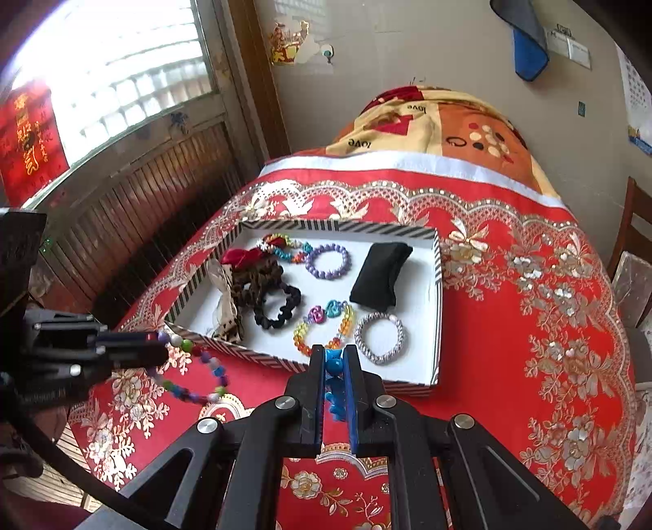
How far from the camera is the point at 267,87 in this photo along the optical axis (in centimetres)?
64.1

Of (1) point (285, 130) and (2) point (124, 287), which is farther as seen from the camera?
(1) point (285, 130)

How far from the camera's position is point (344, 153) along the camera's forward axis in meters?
0.50

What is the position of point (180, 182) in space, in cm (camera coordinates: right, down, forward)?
(-39.1, -28.5, 54.2)

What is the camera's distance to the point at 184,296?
0.32 meters

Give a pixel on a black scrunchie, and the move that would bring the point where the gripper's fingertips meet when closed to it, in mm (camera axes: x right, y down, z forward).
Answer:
(279,306), offset (-63, -15, 188)

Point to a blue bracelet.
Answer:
(335, 387)

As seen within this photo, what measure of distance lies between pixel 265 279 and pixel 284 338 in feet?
0.29

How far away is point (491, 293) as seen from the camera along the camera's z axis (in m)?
0.28

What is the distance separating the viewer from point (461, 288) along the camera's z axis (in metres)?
0.29

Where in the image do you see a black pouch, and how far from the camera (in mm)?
(381, 275), 286 mm

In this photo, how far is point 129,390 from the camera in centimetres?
25.7

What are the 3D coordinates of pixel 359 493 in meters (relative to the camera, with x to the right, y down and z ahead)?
(0.027, 0.174, 0.163)

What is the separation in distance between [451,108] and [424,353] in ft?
2.14

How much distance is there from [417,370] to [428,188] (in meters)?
0.33

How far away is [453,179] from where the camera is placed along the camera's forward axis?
39.4 centimetres

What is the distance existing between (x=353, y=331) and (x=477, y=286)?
17.8 cm

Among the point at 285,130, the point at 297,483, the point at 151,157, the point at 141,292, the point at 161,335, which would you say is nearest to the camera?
the point at 161,335

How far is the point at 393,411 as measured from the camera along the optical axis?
0.245 ft

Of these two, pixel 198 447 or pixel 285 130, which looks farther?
pixel 285 130
